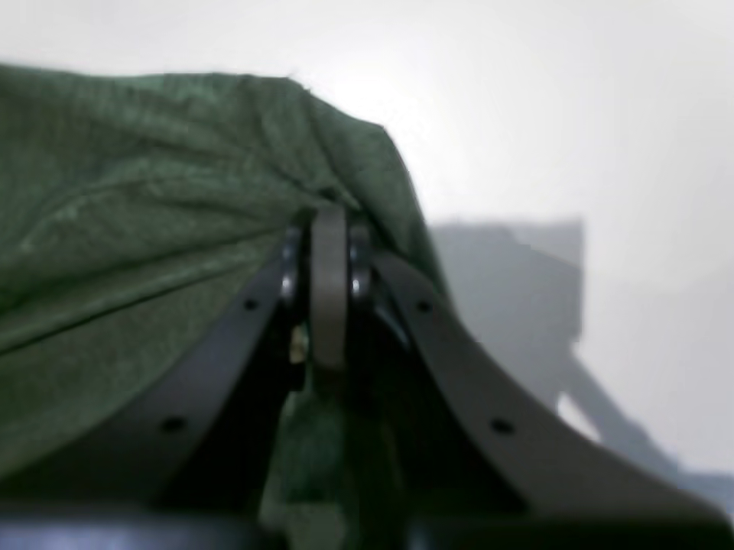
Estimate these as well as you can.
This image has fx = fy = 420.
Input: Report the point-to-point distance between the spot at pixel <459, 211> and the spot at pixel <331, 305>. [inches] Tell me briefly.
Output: About 1.9 inches.
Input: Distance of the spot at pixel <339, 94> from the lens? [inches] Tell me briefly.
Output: Somewhere near 4.6 inches.
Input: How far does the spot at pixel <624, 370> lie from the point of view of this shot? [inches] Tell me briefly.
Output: 4.6 inches, roughly.
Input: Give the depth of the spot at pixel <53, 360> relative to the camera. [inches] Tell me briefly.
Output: I'd estimate 5.1 inches.
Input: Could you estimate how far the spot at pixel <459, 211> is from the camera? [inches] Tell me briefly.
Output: About 4.6 inches from the camera.
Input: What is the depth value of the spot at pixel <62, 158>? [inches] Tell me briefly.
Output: About 4.9 inches from the camera.
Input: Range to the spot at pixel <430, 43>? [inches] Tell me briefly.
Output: Maybe 4.4 inches.
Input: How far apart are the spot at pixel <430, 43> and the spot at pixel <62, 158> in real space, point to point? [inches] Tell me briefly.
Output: Straight line: 4.5 inches.
